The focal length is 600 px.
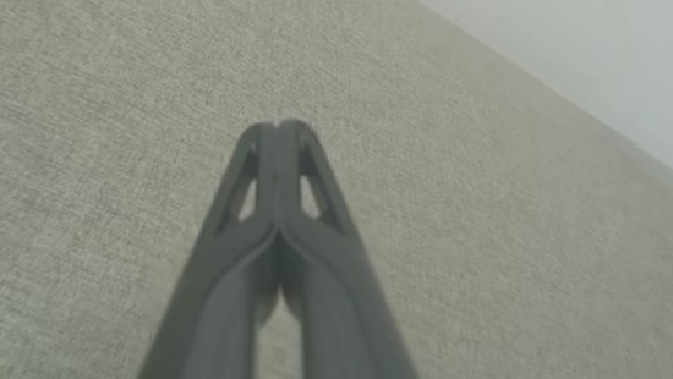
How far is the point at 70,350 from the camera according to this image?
17.0 centimetres

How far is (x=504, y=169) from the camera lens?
1.172ft

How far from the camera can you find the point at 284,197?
87 mm

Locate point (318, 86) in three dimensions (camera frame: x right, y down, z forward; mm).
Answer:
(-9, -52, 295)

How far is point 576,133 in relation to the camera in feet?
1.532

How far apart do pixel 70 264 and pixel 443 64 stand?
0.292 meters

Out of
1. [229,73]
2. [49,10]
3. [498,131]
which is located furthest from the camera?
[498,131]

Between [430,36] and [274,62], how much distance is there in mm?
176

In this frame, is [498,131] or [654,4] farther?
[654,4]

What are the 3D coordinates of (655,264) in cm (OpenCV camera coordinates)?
(20.5, 4.7, 40.3)

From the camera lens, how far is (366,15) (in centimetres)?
37.8

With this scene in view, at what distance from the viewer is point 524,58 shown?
722 mm

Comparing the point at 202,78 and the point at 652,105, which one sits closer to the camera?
the point at 202,78

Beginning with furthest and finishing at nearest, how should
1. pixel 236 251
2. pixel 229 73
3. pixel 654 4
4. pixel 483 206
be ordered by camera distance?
pixel 654 4
pixel 483 206
pixel 229 73
pixel 236 251

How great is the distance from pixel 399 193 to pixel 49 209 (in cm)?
15.5

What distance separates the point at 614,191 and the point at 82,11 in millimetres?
373

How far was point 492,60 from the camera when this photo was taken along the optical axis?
0.466 metres

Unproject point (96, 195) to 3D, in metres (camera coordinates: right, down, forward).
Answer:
(-0.078, 0.002, 0.194)

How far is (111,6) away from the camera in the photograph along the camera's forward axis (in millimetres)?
241

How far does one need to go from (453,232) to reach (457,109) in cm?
10.5

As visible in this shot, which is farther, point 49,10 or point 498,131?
point 498,131

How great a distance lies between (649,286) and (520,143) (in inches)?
4.42

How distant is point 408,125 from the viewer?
32.4 cm
